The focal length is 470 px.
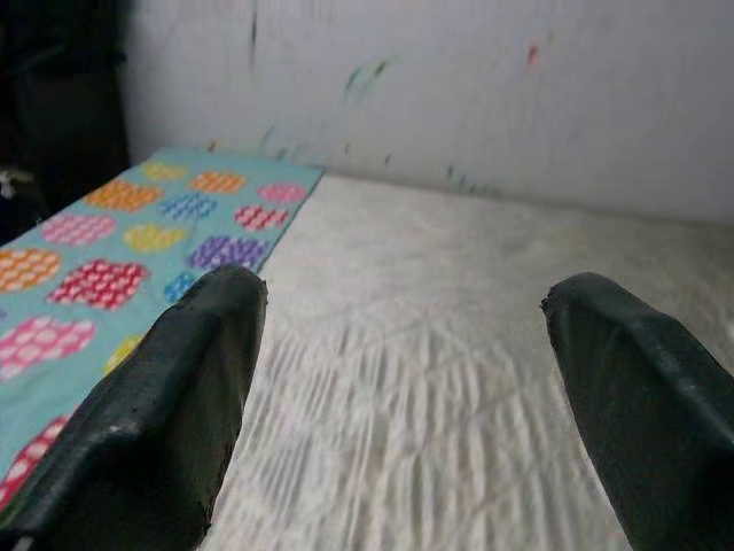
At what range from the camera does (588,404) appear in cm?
8.7

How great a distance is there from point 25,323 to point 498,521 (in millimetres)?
711

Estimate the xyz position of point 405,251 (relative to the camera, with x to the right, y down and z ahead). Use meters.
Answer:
(0.085, -0.046, 1.022)

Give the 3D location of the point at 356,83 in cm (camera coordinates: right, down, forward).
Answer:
(-2.8, -52.6, 129.1)

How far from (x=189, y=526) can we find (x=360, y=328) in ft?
2.327

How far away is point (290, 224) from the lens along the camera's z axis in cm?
107.9

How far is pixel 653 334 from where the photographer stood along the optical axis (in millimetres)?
71

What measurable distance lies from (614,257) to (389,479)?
0.846 m

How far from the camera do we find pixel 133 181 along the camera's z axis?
116.7cm

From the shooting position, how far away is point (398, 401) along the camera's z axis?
0.647m

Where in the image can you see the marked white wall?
(459, 92)

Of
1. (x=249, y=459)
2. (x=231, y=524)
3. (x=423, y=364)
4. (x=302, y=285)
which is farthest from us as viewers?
(x=302, y=285)

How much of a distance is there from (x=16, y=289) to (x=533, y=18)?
1263 millimetres

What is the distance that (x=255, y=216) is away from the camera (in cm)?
108.5

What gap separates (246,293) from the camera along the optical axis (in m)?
0.088

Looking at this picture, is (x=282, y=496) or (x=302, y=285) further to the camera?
(x=302, y=285)

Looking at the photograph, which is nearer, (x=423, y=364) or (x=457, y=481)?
(x=457, y=481)

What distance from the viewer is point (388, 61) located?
1.257 meters
